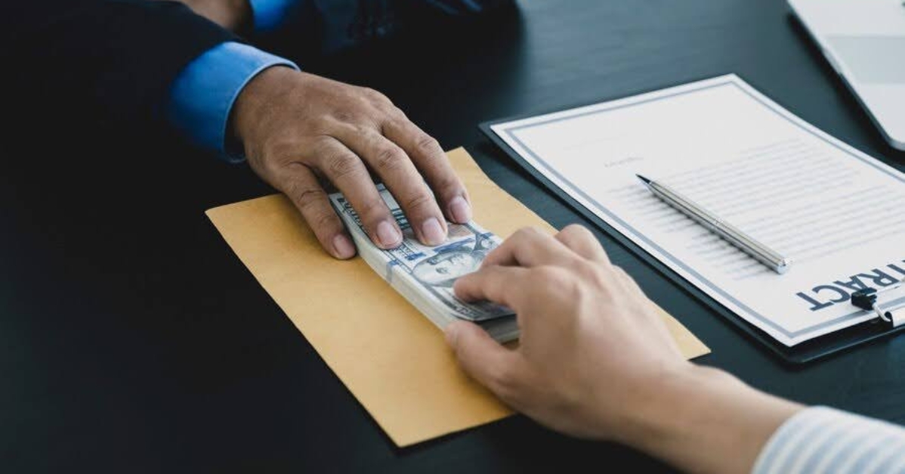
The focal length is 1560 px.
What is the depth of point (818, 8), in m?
1.359
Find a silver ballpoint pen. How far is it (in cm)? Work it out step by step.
Location: (718, 226)
Edges: (635, 175), (787, 269)
Apparent size = √((787 - 635)² + (269 - 175)²) = 179 px
True size ≈ 11.3 cm
Distance from the camera = focal length · true size / apparent size = 1560 · 11.3 / 179 = 98.5 cm
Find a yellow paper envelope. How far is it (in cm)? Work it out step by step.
Location: (378, 314)
Edges: (207, 213), (699, 354)
Apparent size = √((699 - 207)² + (354 - 213)²) = 512 px
True size ≈ 29.9 cm
Distance from the camera = focal length · true size / apparent size = 1560 · 29.9 / 512 = 91.1 cm
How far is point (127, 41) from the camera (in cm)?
109.6
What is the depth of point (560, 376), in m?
0.823
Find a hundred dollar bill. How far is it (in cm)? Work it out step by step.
Location: (433, 268)
Edges: (332, 201), (516, 326)
Apparent size = √((516 - 332)² + (326 - 201)²) = 222 px
True size ≈ 13.5 cm
Distance from the camera = focal length · true size / apparent size = 1560 · 13.5 / 222 = 94.9 cm
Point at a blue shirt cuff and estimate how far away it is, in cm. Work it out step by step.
Location: (215, 92)
Edges: (186, 134), (248, 45)
Apparent size = √((248 - 186)² + (134 - 45)²) = 108 px
True size ≈ 7.6 cm
Distance from the camera = focal length · true size / apparent size = 1560 · 7.6 / 108 = 109.8 cm
